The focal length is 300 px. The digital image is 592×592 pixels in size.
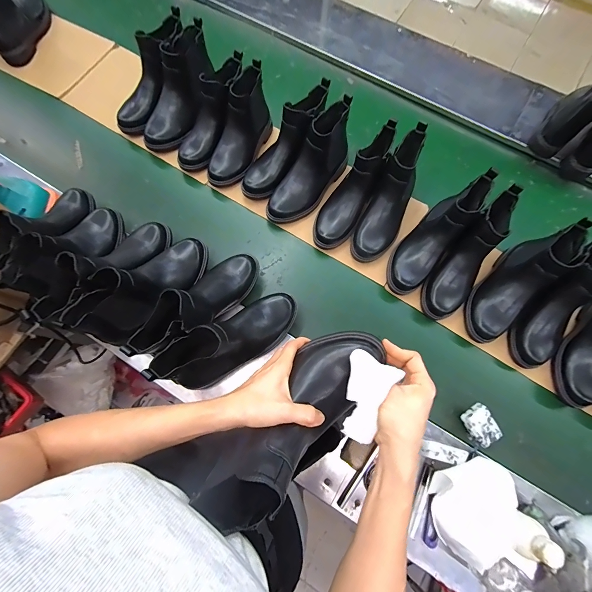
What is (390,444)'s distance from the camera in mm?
319

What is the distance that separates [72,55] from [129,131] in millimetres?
378

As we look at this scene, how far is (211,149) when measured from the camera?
0.76 meters

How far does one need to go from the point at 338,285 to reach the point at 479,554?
54.6cm

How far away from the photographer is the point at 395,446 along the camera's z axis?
1.033ft

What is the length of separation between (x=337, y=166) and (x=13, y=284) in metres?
0.71

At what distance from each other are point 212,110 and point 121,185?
0.33m

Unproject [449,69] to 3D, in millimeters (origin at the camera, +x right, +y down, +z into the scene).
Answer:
(454, -669, 887)

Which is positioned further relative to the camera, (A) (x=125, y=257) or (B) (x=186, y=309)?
(A) (x=125, y=257)

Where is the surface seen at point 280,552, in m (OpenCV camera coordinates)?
(-0.024, 0.386, 0.450)

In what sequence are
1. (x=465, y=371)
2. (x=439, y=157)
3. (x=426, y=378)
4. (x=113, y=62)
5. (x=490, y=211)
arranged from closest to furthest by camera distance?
(x=426, y=378) < (x=490, y=211) < (x=465, y=371) < (x=439, y=157) < (x=113, y=62)

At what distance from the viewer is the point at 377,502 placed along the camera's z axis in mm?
318

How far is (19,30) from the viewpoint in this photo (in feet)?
2.83

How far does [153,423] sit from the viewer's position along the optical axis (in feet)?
1.07

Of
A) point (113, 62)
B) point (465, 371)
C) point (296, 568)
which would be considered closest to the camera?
point (296, 568)

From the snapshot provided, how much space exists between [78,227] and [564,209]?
3.903ft

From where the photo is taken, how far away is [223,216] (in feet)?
2.61

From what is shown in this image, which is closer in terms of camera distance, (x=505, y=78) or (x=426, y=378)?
(x=426, y=378)

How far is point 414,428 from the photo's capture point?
1.043 ft

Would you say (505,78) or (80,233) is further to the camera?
(505,78)

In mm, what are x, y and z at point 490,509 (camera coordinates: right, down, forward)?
(335, 368, 516)

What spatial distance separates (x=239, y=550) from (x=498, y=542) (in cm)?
45.2

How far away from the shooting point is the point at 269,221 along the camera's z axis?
746 millimetres
